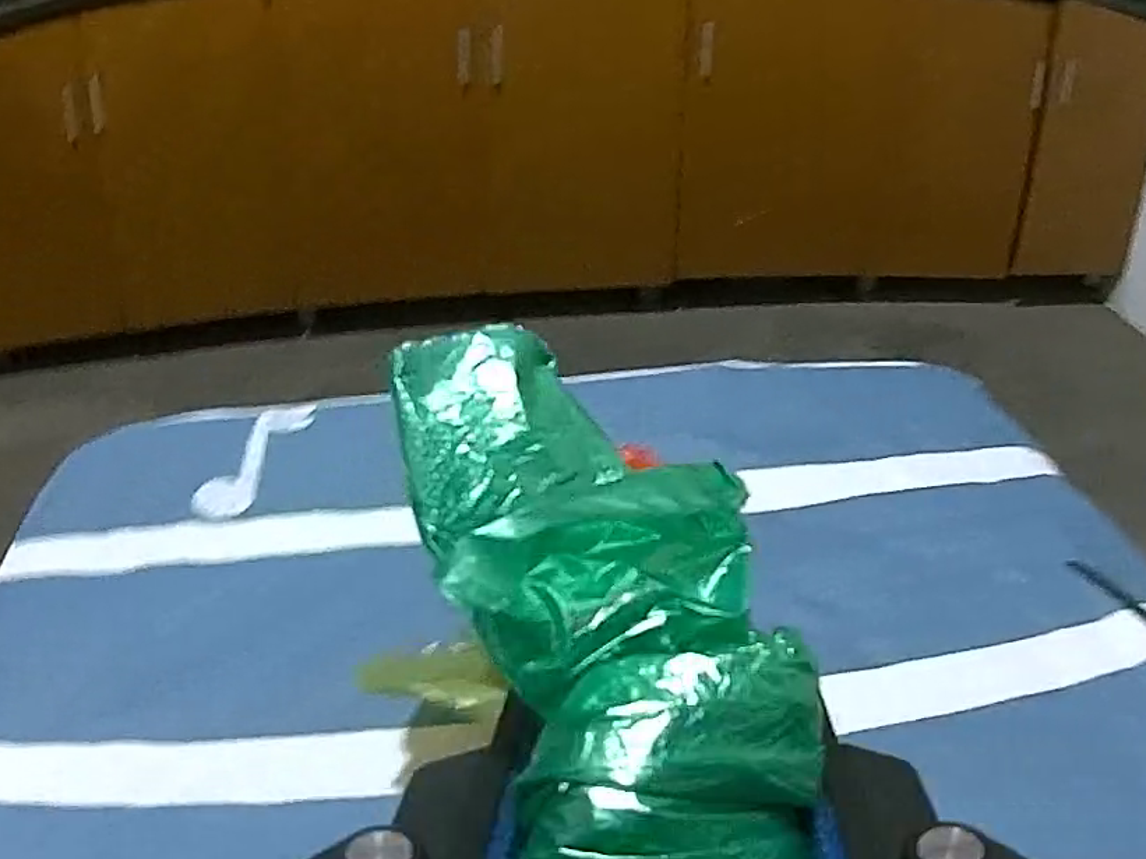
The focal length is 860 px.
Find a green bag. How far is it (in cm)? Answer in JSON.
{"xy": [666, 795], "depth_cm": 8.4}
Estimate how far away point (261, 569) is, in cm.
34.2
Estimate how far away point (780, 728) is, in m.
0.089
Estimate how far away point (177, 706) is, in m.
0.276
